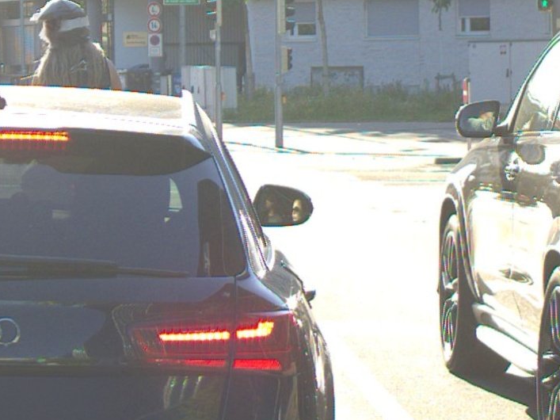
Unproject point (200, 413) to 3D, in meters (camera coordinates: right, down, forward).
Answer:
(-0.19, 0.49, 6.56)

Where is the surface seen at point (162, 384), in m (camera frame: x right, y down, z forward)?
(-0.28, 0.42, 6.56)

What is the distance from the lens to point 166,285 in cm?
666

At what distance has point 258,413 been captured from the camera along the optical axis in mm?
6604

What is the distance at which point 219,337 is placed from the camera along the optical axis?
6604 millimetres

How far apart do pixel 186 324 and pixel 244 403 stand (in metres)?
0.24

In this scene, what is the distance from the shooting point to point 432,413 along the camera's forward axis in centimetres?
1190

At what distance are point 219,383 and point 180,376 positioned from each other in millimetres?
100

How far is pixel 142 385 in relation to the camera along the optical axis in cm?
662

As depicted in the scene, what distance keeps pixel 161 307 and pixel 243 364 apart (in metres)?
0.25

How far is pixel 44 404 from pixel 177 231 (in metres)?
0.59

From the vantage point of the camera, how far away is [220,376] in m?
6.58

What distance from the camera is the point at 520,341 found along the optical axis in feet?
40.1

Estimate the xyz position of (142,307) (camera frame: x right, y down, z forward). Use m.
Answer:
(-0.33, 0.23, 6.54)

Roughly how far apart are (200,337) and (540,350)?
542cm

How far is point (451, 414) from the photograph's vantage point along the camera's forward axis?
11913 mm

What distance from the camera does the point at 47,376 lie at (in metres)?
6.40

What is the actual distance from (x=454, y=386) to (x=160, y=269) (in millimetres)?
6346
